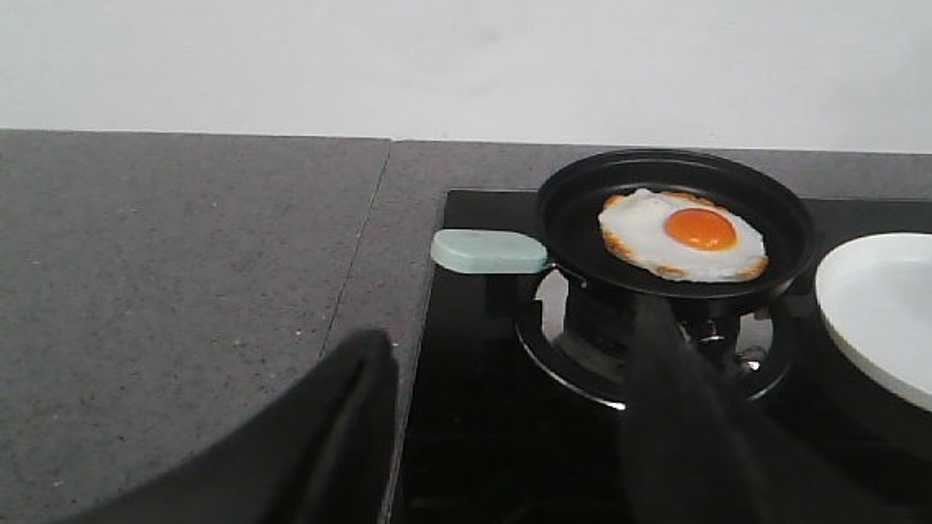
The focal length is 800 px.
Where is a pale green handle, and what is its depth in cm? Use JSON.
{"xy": [456, 249], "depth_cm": 39.2}
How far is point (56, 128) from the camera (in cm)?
75.6
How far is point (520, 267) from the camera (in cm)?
41.2
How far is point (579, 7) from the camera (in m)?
0.693
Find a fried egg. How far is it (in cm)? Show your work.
Pixel: (678, 236)
Edge pixels: (602, 229), (762, 243)
Apparent size = √((762 - 602)² + (243 - 229)²) = 161 px
Physical size ≈ 9.4 cm
Depth = focal length · physical size / apparent size = 800 · 9.4 / 161 = 46.7 cm
